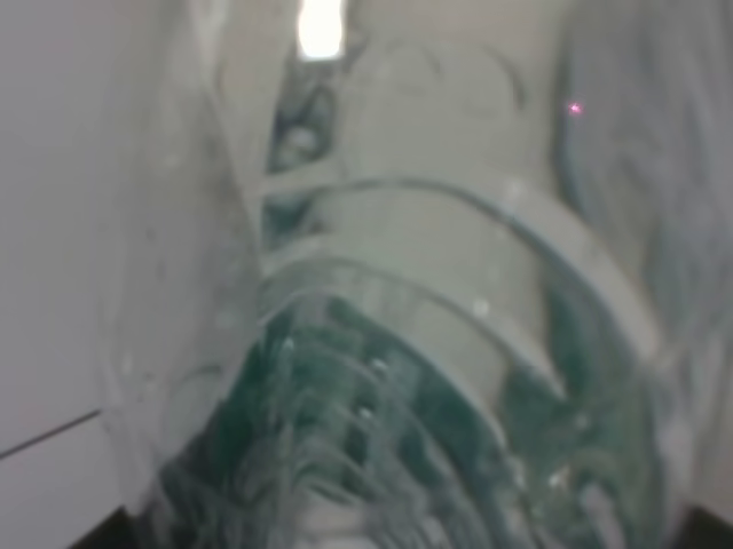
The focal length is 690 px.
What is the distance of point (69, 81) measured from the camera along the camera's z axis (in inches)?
17.05

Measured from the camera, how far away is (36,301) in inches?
17.60

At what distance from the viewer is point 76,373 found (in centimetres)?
46.4

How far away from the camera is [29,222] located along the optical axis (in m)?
0.437

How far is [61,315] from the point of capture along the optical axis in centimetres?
45.5

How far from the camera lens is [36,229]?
44.0cm

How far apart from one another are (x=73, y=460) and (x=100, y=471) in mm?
18

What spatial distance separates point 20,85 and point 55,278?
12.0 cm

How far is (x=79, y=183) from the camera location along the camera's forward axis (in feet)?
1.462

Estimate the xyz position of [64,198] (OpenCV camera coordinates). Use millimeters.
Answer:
(-190, -45, 444)

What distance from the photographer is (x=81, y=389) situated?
46.7 cm

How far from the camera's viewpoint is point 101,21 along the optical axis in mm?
430

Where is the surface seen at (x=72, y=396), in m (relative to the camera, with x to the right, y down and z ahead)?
(-0.194, 0.084, 0.466)

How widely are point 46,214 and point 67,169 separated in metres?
0.031

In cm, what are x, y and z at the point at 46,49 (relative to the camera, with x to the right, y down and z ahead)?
(-19.2, -13.3, 42.3)
